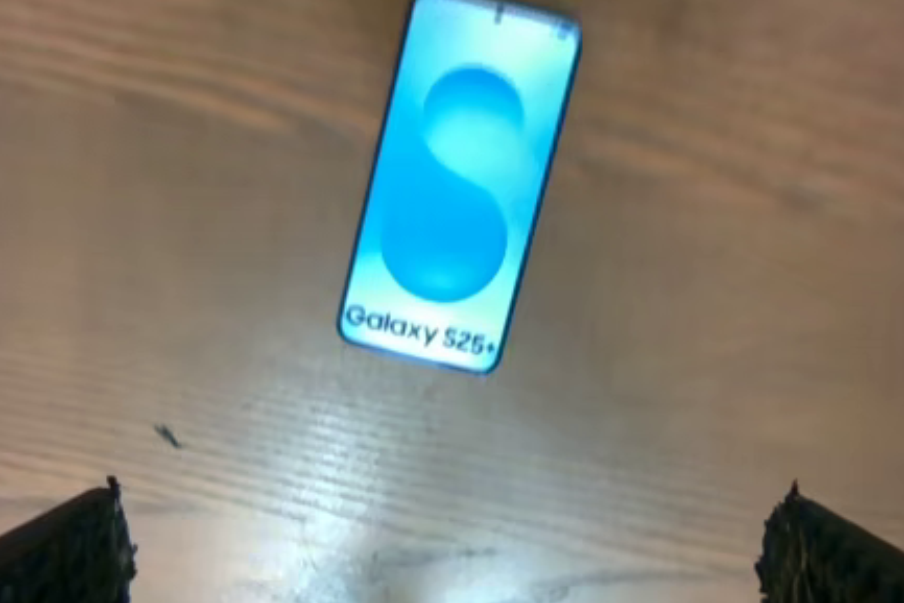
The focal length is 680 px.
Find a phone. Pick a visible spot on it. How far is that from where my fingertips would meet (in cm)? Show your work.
Where the fingertips would meet: pixel (447, 535), depth: about 9.5 cm
Phone: pixel (487, 61), depth: about 28.6 cm
Ahead = object depth - fingertip depth = 28.6 - 9.5 = 19.1 cm
Right of the fingertips: about 1.5 cm
Down from the fingertips: about -13.2 cm
Total distance = sqrt(ahead^2 + right^2 + down^2) = sqrt(19.1^2 + 1.5^2 + (-13.2)^2) = 23.3 cm
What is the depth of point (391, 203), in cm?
29.5
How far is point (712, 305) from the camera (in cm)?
31.3
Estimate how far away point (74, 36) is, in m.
0.288
